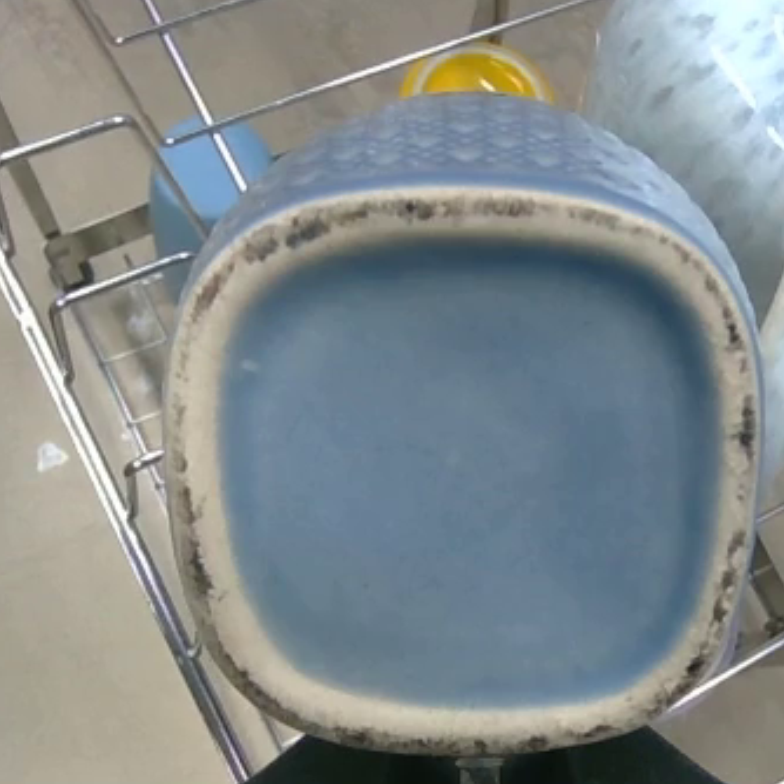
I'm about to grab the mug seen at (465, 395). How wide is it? 2.0 in.
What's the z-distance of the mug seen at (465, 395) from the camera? 3.1 in.
